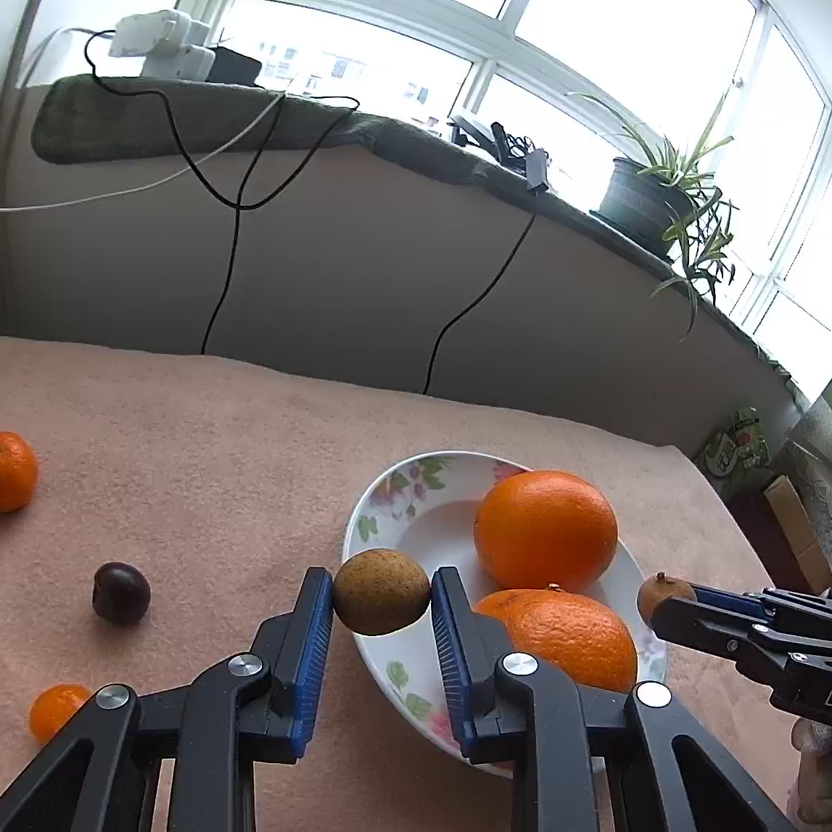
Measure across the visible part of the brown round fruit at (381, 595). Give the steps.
True span ≈ 2.4 cm
Edges: (381, 548), (381, 635)
Span in pixels = 635 - 548 = 87 px
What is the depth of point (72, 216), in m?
0.289
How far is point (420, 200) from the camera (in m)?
0.357
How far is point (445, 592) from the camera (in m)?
0.108
